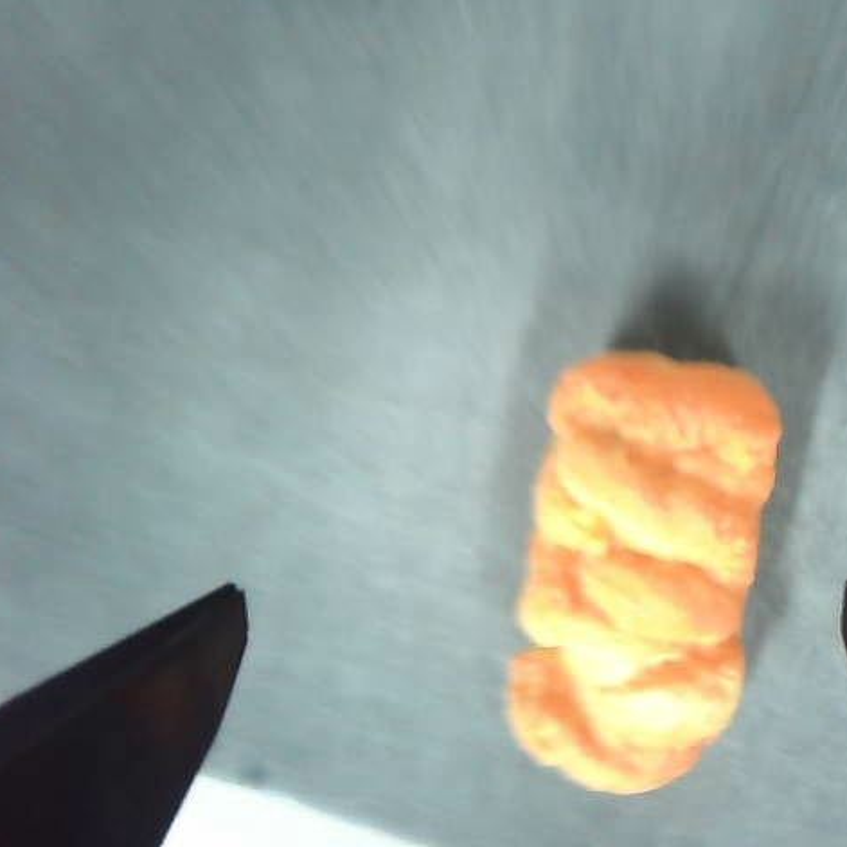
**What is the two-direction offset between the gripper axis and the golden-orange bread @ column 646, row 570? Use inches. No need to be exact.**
right by 1 inch, down by 1 inch

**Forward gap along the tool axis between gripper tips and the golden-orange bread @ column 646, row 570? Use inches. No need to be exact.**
2 inches

